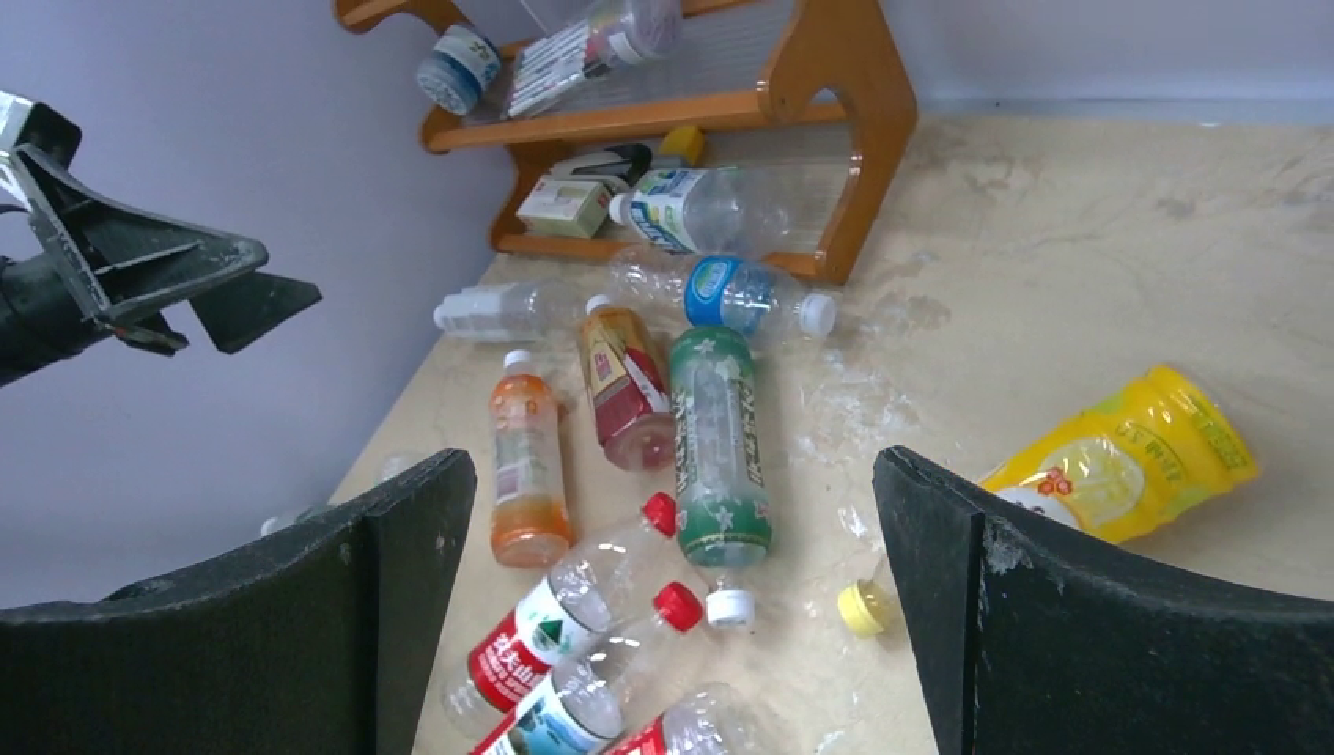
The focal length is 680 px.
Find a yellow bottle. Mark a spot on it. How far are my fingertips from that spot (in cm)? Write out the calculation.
Where the fingertips would meet: at (672, 459), depth ≈ 15.0 cm
Yellow bottle: at (1136, 460), depth ≈ 31.7 cm
Ahead = object depth − fingertip depth = 31.7 − 15.0 = 16.7 cm
Right of the fingertips ≈ 21.7 cm
Down from the fingertips ≈ 1.9 cm
Straight-line distance = √(ahead² + right² + down²) = √(16.7² + 21.7² + 1.9²) = 27.4 cm
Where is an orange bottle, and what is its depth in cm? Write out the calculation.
Location: (530, 518)
Opposite edges: (496, 459), (561, 458)
Span in pixels = √((561 − 496)² + (459 − 458)²) = 65 px
Real span ≈ 5.5 cm
Distance from the camera = focal length × real span / span in pixels = 680 × 5.5 / 65 = 57.5 cm
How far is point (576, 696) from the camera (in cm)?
44.1
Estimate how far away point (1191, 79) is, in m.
0.449
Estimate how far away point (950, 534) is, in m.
0.109
